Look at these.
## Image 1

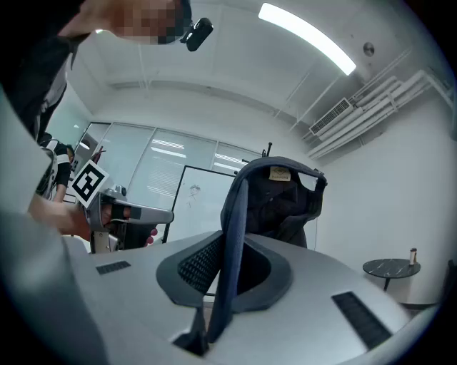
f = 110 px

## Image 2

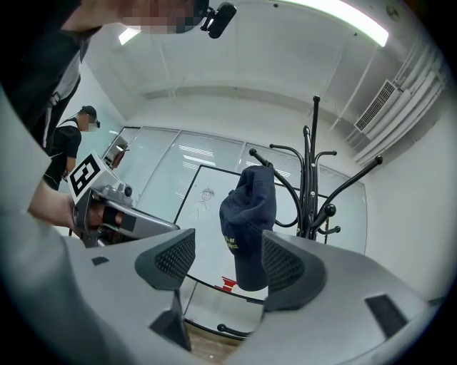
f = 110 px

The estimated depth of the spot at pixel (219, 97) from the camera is 2.0m.
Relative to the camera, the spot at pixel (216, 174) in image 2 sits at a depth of 0.9m.
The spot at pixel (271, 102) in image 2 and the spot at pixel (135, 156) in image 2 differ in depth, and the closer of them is the spot at pixel (135, 156) in image 2.
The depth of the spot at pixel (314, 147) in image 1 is 2.2m.
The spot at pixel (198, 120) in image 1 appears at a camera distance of 1.8m.
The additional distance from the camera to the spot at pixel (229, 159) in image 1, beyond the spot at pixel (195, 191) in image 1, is 0.6m.
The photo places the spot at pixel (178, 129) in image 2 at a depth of 1.7m.
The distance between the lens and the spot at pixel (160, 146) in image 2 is 1.6m.
